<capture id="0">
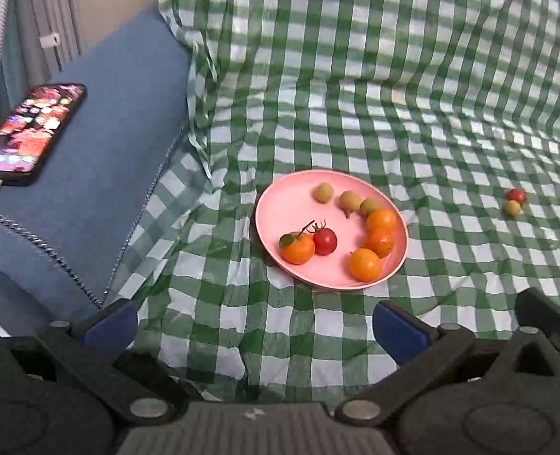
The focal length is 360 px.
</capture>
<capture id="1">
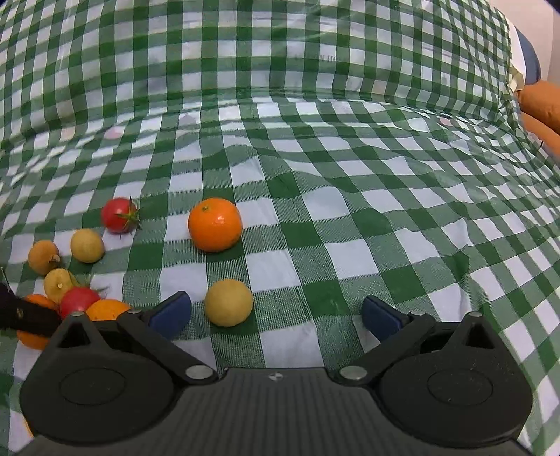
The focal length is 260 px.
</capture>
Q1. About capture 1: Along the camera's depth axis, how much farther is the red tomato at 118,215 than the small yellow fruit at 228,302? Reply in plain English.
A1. Just about 4.8cm.

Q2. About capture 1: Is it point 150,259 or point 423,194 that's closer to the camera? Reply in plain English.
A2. The nearer one is point 150,259.

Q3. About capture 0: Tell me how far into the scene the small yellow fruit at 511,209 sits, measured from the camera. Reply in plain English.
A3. Looks like 52.6cm.

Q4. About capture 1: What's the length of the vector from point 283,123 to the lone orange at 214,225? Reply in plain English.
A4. About 23.2cm apart.

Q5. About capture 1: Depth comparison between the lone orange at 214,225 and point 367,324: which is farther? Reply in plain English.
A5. My answer is the lone orange at 214,225.

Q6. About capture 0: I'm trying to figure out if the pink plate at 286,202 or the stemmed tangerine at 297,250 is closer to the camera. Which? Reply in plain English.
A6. Looks like the stemmed tangerine.

